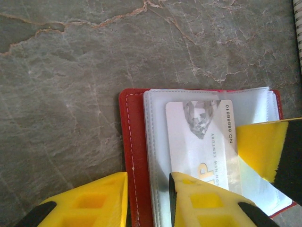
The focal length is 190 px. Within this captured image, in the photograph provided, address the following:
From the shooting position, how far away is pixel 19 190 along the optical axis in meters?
0.073

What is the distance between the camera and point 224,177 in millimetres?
115

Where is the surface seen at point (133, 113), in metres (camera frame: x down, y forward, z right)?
(0.000, 0.097, -0.008)

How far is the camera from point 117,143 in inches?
3.75

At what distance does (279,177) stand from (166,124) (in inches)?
2.63

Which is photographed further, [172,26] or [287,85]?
[287,85]

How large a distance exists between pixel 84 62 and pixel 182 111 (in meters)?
0.057

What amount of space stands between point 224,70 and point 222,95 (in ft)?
0.101

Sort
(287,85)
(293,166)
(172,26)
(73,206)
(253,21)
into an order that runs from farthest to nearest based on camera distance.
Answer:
(287,85), (253,21), (172,26), (293,166), (73,206)

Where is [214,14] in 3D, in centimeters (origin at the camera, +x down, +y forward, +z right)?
(-8.0, 14.7, 5.2)

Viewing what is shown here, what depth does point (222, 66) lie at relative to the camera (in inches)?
5.72

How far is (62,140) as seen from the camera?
83mm

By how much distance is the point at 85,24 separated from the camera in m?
0.094

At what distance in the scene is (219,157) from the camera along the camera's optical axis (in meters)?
0.114

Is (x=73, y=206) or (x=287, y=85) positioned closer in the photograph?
(x=73, y=206)

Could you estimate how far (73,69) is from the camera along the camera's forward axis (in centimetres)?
8.8

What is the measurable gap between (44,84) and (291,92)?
9.23 inches

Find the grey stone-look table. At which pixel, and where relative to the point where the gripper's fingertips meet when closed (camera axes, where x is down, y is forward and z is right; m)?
(71, 70), offset (-0.055, -0.006, -0.038)
